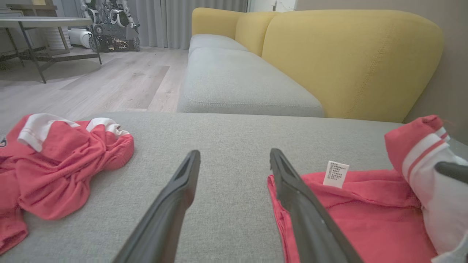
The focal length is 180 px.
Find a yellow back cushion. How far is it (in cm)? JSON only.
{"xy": [359, 55], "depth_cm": 59.9}
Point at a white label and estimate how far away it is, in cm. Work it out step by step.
Position in the image: (337, 169)
Endpoints: (333, 186), (339, 163)
Apparent size = sqrt((339 - 333)**2 + (186 - 163)**2) = 24 px
Actual size ~ 3.0 cm
Distance = focal length * actual size / apparent size = 180 * 3.0 / 24 = 22.5 cm
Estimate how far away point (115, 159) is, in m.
0.25
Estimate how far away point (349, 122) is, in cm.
48.4
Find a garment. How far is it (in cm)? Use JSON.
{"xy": [57, 151], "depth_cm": 20.9}
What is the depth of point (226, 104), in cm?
60.6
